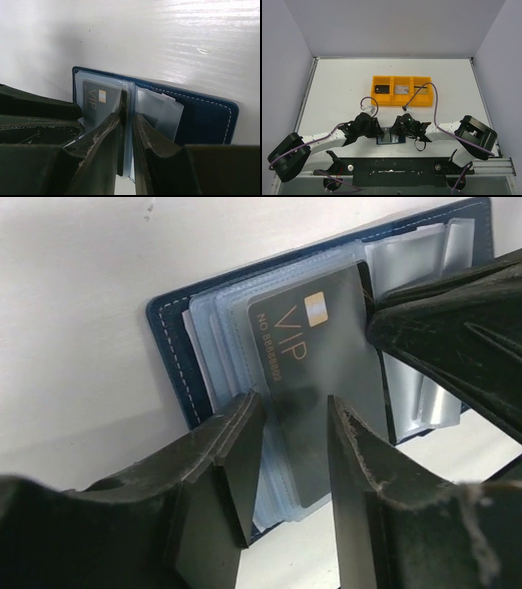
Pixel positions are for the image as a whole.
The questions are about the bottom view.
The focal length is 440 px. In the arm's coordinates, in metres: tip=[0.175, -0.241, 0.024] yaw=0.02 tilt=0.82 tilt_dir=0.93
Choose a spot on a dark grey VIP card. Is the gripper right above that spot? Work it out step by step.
Dark grey VIP card: at (306, 360)
Going straight down, the gripper lands at: (277, 392)
Offset right in the image ≈ 0.012 m
Offset up in the image ≈ 0.010 m
Image right, in the arm's axes = (cos(yaw), sin(yaw)) = (cos(0.02), sin(0.02)) = (1.000, 0.020)
Image up, in the arm's axes = (-sin(yaw), cos(yaw)) = (-0.020, 1.000)
Move = offset right × image right + offset up × image up = 0.012 × (1.000, 0.020) + 0.010 × (-0.020, 1.000) = (0.012, 0.010) m
Target = tip + move = (0.175, -0.241) + (0.012, 0.010) = (0.187, -0.231) m
Length of the move = √(0.012² + 0.010²) = 0.016 m
Lined up (within 0.02 m)? 0.016 < 0.02, so yes
